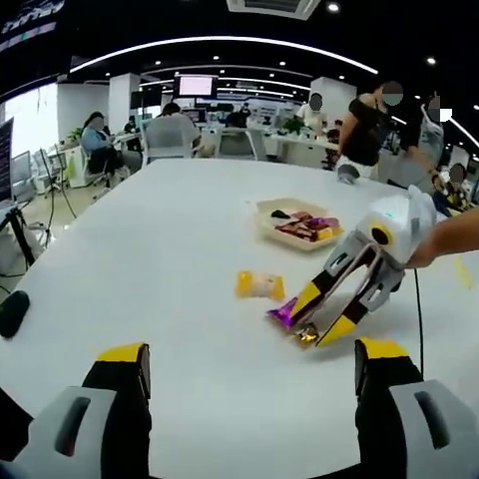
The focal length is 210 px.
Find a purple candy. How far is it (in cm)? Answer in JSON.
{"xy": [281, 315], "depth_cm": 26.4}
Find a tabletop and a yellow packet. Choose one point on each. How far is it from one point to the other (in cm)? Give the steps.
Tabletop: at (173, 249), depth: about 38.0 cm
Yellow packet: at (258, 285), depth: about 30.4 cm
Gap across the image: about 16.5 cm
Depth gap = 38.0 - 30.4 = 7.6 cm
Straight-line distance = sqrt(gap across the image^2 + depth gap^2) = sqrt(16.5^2 + 7.6^2) = 18.2 cm
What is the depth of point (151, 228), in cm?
43.8
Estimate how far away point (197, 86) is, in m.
2.140
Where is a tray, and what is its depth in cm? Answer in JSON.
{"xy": [268, 228], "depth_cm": 43.3}
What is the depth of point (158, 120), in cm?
147.9
